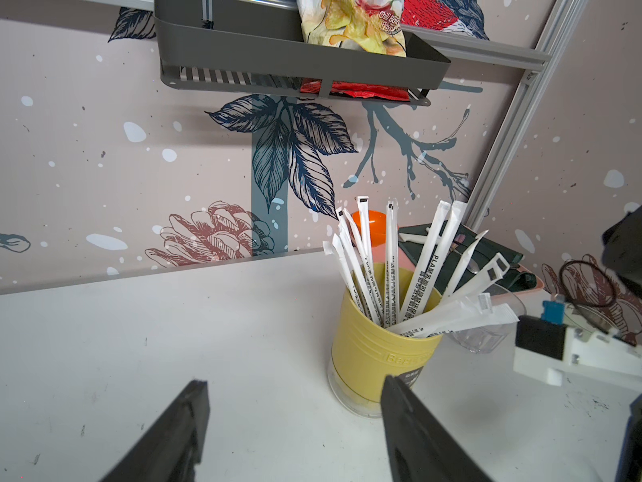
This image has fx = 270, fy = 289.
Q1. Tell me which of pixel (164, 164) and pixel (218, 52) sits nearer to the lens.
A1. pixel (218, 52)

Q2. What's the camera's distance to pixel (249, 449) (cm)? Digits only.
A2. 30.7

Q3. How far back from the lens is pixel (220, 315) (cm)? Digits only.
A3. 44.7

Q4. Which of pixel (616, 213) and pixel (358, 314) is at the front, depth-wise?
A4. pixel (358, 314)

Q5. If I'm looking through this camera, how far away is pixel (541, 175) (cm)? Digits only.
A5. 70.9

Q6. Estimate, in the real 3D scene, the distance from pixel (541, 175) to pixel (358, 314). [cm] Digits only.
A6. 68.4

